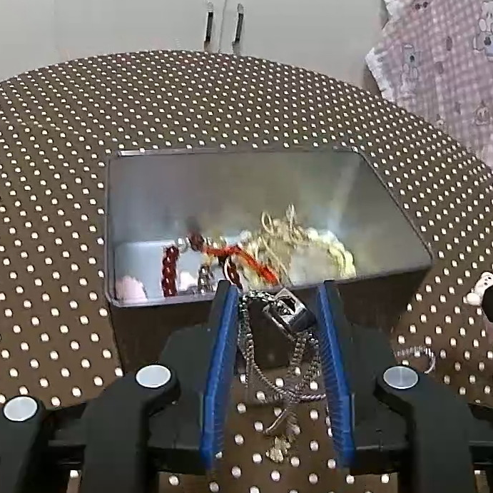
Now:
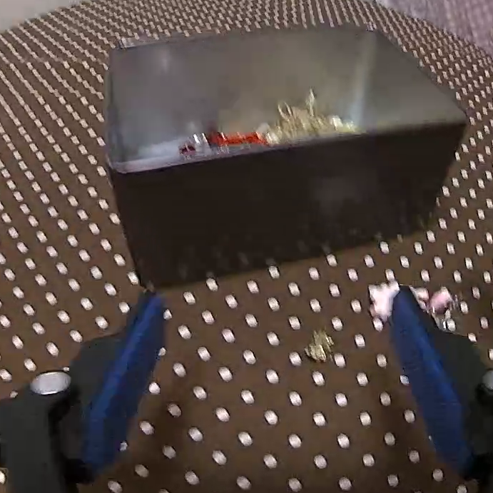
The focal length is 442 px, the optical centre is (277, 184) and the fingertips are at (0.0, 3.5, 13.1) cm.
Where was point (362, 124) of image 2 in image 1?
[337, 237]
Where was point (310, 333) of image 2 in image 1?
[271, 438]
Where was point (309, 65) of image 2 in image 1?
[293, 176]
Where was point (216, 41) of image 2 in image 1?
[208, 153]
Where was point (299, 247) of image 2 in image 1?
[268, 358]
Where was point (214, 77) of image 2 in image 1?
[203, 185]
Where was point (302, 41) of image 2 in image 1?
[288, 157]
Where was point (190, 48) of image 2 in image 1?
[184, 159]
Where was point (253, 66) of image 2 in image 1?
[240, 177]
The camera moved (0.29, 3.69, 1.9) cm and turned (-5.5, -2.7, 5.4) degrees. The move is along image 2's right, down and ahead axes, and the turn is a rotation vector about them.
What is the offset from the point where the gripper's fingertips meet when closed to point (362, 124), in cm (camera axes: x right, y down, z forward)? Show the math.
Match in image 1: (337, 237)
Lens distortion: small
Without the rotation = (337, 237) rotated by (5.5, 2.7, -5.4) degrees = (361, 188)
Disparity in y = 188 - 124 = 64 px
Pixels from centre = 188 - 184 = 4 px
Depth = (focal length * move down - pixels from centre * move ahead) / disparity = (442 * 3.69 - 4 * 1.9) / 64 = (1630.98 - 7.6) / 64 = 1623.38 / 64 = 25.4 cm
Right of the camera = (x - centre x) * depth / focal length = (362 - 277) * 25.4 / 442 = 4.9 cm
Down from the camera = (y - centre y) * depth / focal length = (124 - 184) * 25.4 / 442 = -3.4 cm
From the fingertips = (right, down, depth) - fingertips = (4.9, -3.4, 25.4) - (0.0, 3.5, 13.1) = (4.9, -6.9, 12.3) cm
Between the fingers? no
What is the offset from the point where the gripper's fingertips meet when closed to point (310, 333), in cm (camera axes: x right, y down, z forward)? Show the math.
Match in image 1: (271, 438)
Lens distortion: too large to triangulate
Depth by eye ≈ 16.7 cm
Right of the camera ≈ 1.3 cm
Down from the camera ≈ 5.9 cm
From the fingertips = (right, down, depth) - fingertips = (1.3, 5.9, 16.7) - (0.0, 3.5, 13.1) = (1.3, 2.4, 3.6) cm
Between the fingers? no
